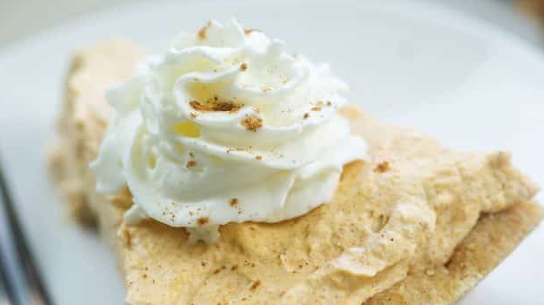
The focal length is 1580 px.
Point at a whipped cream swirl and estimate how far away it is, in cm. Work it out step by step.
Position in the image: (226, 134)
Opposite edges: (101, 147), (345, 117)
Size in pixels = sqrt((345 - 101)^2 + (147 - 117)^2) = 246 px
True size: about 4.9 cm
Depth = focal length * true size / size in pixels = 1580 * 4.9 / 246 = 31.5 cm
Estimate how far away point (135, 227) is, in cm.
31.9
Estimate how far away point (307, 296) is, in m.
0.300
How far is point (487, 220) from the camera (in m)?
0.318
